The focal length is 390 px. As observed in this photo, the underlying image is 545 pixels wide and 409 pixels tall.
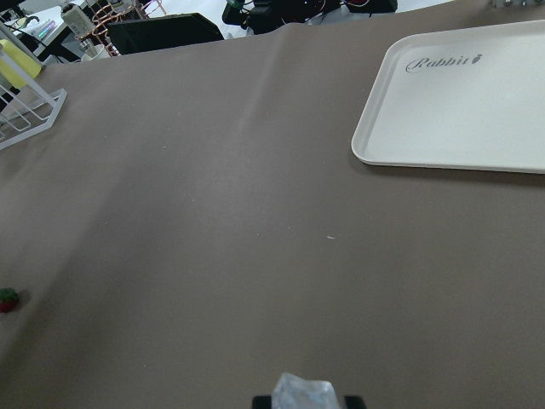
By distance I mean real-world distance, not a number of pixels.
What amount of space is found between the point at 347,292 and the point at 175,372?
0.189m

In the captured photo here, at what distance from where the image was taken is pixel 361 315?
13.81 inches

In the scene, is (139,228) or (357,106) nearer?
(357,106)

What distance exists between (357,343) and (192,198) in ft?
0.980

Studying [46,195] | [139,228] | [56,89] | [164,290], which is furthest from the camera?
[56,89]

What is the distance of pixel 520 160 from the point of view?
0.373 metres

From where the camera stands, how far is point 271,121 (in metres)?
0.565

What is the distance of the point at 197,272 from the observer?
45.7 centimetres

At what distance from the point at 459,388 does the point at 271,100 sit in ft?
1.458

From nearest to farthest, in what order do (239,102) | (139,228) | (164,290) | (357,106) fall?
(164,290), (357,106), (139,228), (239,102)

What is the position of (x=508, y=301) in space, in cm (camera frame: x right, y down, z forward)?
(18.5, 7.7, 31.0)

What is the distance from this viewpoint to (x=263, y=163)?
0.520 meters

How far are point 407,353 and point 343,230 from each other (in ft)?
0.444

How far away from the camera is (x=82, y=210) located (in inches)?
24.82

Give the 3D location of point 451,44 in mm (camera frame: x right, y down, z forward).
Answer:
(228, -203, 503)

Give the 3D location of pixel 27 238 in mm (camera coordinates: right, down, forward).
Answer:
(-405, 57, 647)

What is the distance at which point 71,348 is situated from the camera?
46.7 cm

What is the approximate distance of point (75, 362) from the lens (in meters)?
0.452

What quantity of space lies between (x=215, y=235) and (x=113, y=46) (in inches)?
33.22

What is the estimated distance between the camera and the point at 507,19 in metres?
0.490

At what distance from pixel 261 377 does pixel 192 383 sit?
0.239 ft

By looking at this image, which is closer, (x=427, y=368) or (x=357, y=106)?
(x=427, y=368)

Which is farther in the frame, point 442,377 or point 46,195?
point 46,195
